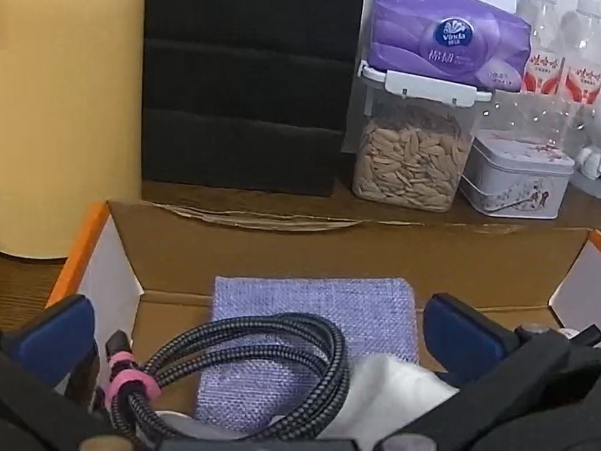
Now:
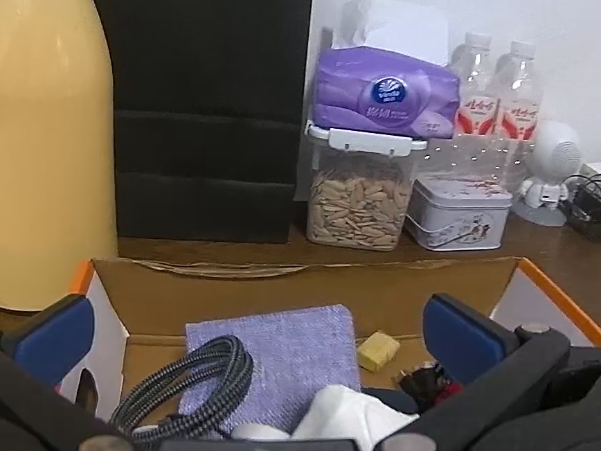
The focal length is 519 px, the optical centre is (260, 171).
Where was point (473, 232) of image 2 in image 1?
[532, 199]
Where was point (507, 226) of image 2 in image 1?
[566, 195]
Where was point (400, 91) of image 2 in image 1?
[466, 33]
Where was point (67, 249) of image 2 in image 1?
[82, 190]
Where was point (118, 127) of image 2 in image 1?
[149, 57]
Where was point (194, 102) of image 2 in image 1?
[235, 33]
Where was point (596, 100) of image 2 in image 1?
out of view
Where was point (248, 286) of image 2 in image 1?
[289, 241]
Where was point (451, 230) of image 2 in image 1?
[509, 194]
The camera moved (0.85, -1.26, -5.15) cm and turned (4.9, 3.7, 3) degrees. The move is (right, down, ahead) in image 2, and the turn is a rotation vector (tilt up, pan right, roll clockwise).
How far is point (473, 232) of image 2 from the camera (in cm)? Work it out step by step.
Match in image 1: (532, 199)
Lens distortion: too large to triangulate
Depth by eye ≈ 52.9 cm
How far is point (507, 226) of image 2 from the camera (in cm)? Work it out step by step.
Match in image 1: (566, 195)
Lens distortion: too large to triangulate
Depth by eye ≈ 60.4 cm
